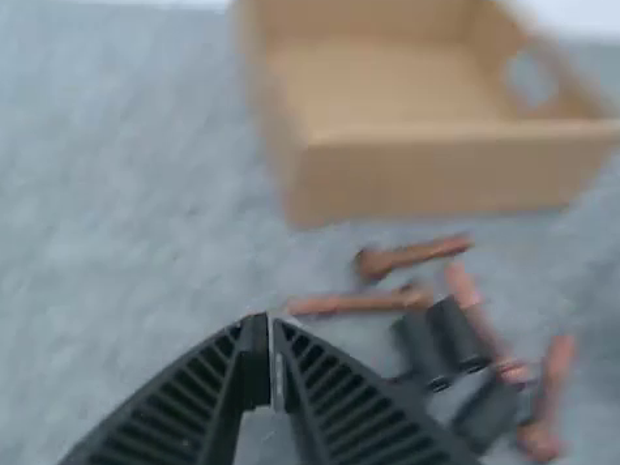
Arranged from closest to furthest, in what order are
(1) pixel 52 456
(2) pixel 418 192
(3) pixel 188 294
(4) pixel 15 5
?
1. (1) pixel 52 456
2. (3) pixel 188 294
3. (2) pixel 418 192
4. (4) pixel 15 5

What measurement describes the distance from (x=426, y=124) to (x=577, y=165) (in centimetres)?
10.6

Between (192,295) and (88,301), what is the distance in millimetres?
48

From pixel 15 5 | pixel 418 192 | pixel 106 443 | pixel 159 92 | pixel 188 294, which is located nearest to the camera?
pixel 106 443

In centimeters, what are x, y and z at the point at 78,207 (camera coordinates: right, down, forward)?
(-12.2, -1.3, 31.1)

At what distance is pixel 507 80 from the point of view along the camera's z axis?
1.408 feet

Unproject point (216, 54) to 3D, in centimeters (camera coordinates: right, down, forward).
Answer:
(-6.8, -12.8, 42.5)

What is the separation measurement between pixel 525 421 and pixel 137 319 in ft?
0.603

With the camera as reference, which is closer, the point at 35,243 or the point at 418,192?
the point at 35,243

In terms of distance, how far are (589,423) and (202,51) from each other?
0.335 m

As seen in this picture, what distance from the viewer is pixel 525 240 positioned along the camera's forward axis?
353mm

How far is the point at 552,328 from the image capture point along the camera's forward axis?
0.313 meters

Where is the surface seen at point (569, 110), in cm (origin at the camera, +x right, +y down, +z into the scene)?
(16.4, -7.7, 37.5)

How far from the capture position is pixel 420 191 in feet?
1.056

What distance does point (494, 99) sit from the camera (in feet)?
1.452

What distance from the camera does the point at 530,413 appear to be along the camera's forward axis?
0.275 metres

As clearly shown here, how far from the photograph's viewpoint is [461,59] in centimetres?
47.2

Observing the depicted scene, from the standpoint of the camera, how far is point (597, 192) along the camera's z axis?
395 millimetres

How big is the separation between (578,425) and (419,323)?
8.8 centimetres

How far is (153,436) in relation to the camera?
90 mm

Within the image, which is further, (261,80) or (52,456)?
(261,80)

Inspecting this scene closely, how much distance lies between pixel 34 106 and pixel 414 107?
249 millimetres

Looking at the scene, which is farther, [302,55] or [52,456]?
[302,55]
